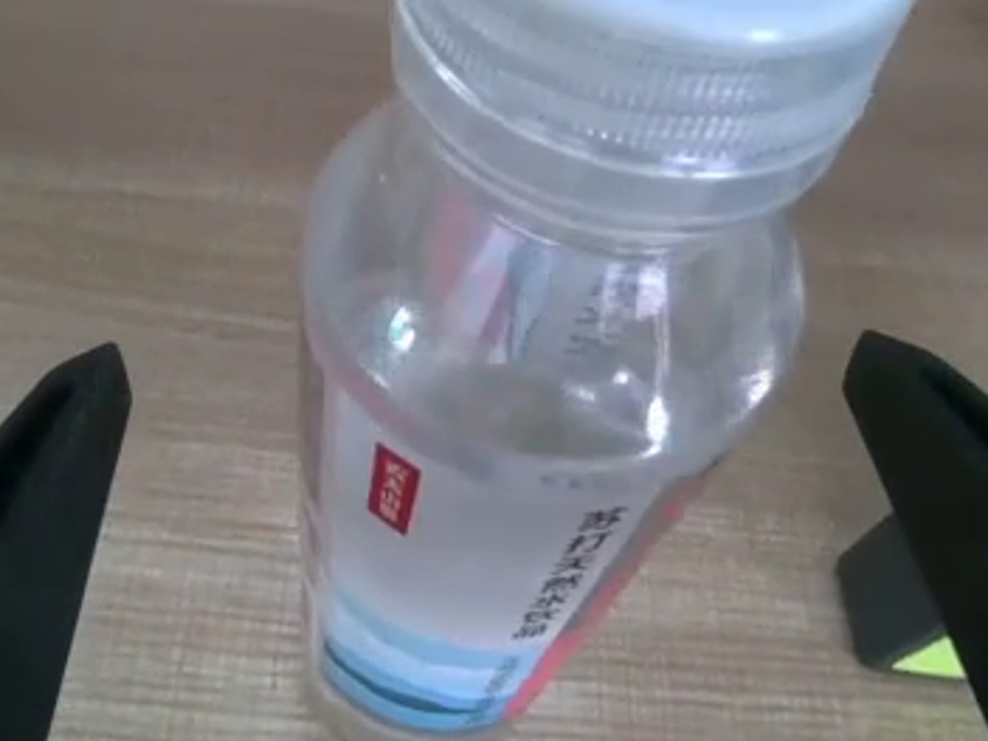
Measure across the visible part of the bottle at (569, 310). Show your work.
Actual size ≈ 5.4 cm
Edge pixels: (311, 222), (777, 382)
Size in pixels = √((777 − 311)² + (382 − 222)²) = 493 px
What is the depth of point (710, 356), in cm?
9.3
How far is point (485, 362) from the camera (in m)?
0.091
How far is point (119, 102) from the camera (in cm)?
34.0
